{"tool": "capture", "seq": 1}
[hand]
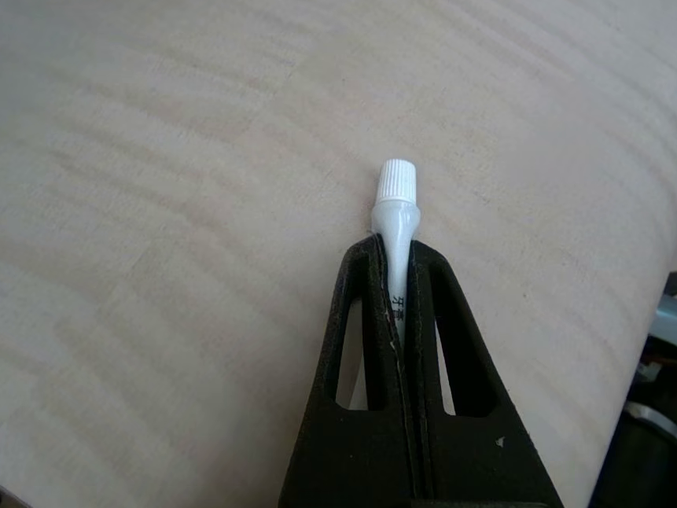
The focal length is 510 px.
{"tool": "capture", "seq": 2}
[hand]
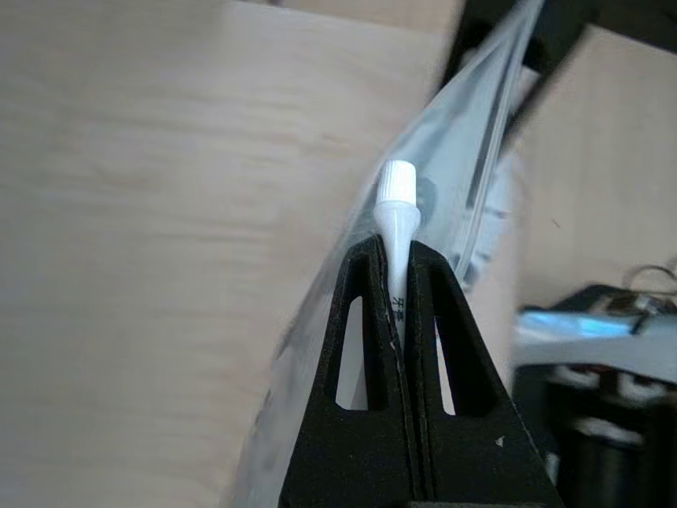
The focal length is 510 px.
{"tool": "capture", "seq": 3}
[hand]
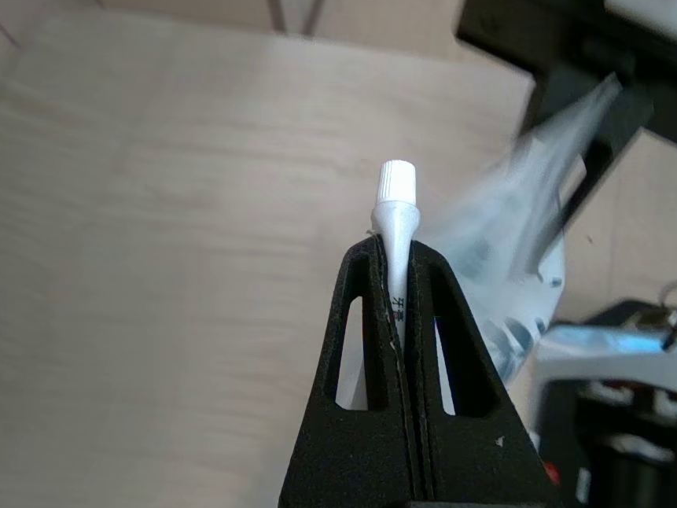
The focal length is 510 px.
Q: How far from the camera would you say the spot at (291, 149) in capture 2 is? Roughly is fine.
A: 275 mm
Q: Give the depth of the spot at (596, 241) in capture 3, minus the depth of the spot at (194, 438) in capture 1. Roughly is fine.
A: 953 mm
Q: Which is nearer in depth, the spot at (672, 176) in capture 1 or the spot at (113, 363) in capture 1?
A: the spot at (113, 363) in capture 1
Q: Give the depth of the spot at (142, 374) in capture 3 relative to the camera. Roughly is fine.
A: 262 mm
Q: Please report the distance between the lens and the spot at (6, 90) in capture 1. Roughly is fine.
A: 138 mm
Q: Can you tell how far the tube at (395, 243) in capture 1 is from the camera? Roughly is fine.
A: 119 mm
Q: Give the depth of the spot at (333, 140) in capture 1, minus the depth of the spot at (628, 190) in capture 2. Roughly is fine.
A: -965 mm
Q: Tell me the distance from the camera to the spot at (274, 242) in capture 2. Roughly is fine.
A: 257 mm
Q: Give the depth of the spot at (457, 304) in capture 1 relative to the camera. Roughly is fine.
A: 104 mm
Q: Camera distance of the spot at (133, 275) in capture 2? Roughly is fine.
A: 251 mm
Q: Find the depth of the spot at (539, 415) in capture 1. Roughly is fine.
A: 121 mm
